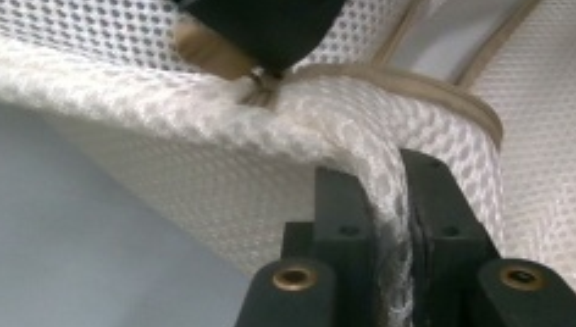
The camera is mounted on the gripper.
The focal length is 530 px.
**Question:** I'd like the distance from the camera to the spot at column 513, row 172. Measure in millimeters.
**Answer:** 175 mm

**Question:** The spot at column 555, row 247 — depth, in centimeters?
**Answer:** 15.9 cm

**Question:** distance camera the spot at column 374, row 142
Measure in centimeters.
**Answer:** 9.2 cm

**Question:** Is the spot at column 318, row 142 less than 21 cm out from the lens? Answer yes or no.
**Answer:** yes

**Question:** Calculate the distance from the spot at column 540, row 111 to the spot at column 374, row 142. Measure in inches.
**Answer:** 4.9 in

